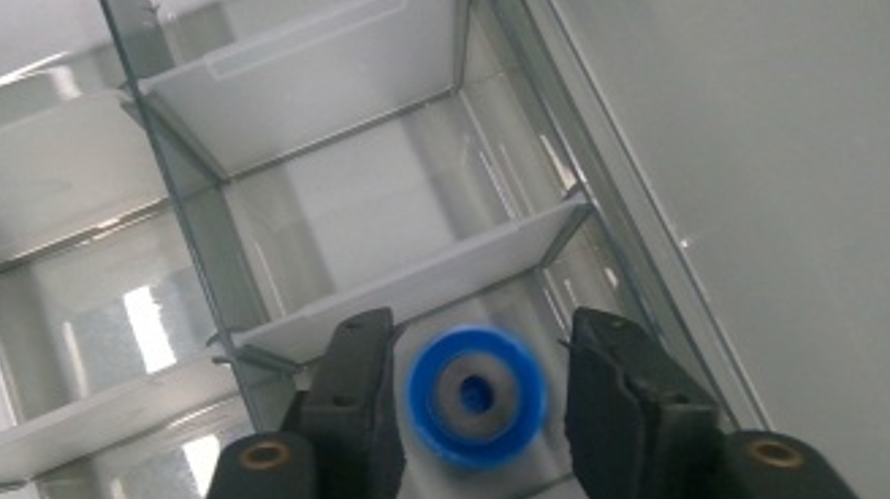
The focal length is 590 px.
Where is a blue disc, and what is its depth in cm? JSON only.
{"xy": [476, 389], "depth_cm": 9.7}
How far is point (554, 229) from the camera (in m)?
0.105
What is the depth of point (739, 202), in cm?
13.6
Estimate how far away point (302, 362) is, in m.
0.123
